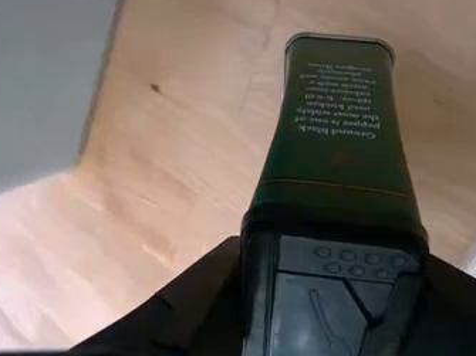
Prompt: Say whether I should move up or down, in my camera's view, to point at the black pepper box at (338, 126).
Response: Up

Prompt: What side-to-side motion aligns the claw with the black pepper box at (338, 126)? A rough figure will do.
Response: Right: 2 millimetres

